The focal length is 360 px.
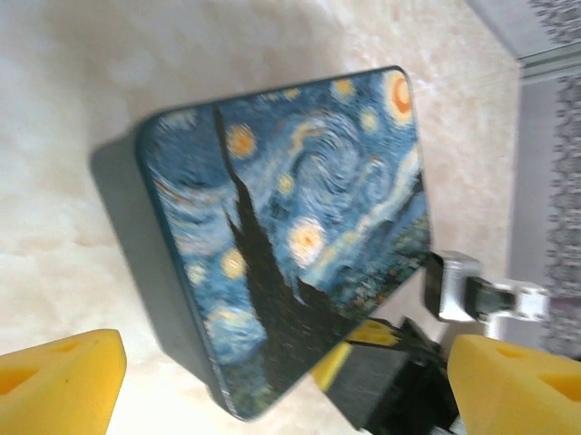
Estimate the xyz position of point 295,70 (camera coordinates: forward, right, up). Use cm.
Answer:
(25.5, 0.8, 10.8)

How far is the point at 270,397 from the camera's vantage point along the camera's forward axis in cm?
15.3

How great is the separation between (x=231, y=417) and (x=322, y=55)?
0.873 feet

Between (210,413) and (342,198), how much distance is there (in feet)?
0.516

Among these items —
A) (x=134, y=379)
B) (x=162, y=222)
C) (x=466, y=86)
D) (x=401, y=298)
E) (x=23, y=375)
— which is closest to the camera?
(x=23, y=375)

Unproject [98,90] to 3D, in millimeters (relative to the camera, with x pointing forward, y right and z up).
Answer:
(172, -90, 63)

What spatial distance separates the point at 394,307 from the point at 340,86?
25.3cm

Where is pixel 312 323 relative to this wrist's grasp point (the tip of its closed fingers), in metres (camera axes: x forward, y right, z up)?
(0.075, 0.013, -0.015)

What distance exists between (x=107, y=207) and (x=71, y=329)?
0.060 metres

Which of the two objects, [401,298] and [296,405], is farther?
[401,298]

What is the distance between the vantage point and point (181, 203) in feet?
0.402

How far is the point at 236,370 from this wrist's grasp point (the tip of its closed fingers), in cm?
5.7

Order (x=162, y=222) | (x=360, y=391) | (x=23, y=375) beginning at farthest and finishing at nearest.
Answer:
(x=360, y=391)
(x=162, y=222)
(x=23, y=375)

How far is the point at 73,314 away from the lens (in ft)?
0.554

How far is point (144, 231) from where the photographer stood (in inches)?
7.47

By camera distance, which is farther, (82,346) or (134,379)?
(134,379)

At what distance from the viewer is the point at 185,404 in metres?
0.209

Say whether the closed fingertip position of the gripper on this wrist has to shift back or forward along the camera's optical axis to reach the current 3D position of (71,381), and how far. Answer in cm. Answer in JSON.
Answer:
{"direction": "back", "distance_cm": 2.2}

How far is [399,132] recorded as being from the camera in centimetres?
20.9

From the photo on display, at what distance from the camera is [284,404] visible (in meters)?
0.262

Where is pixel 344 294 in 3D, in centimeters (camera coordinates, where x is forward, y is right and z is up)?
(18.3, 3.1, -3.8)

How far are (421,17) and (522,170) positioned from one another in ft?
1.360

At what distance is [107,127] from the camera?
0.575ft

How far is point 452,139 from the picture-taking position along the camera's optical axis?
42.6 cm

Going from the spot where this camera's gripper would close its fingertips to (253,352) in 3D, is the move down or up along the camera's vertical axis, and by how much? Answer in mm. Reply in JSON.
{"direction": "down", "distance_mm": 20}
